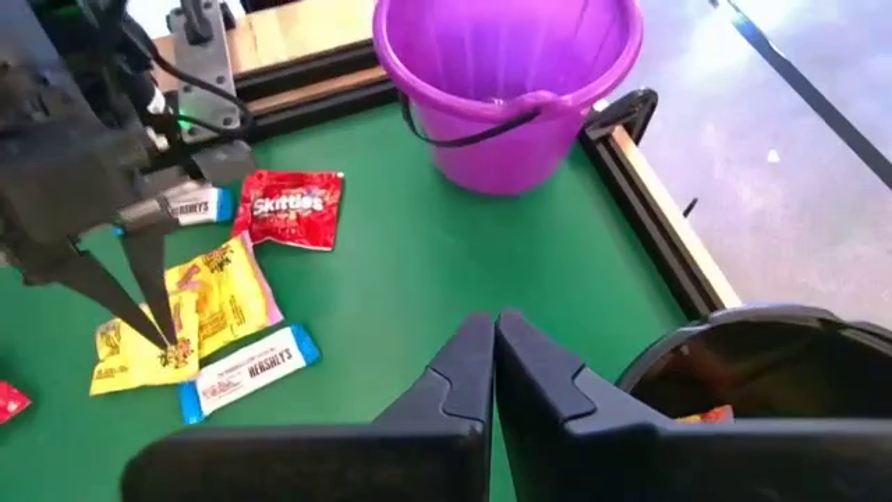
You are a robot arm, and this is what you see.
Q: To tow the black bucket at 782,361 closer to the centre of the photo, which side of it should the rope be tied to, right or left? Answer in JSON.
A: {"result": "left"}
Q: To keep the part of the black bucket at 782,361 in view, which half of the photo should you cover, the left or right? Answer in JSON.
A: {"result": "left"}
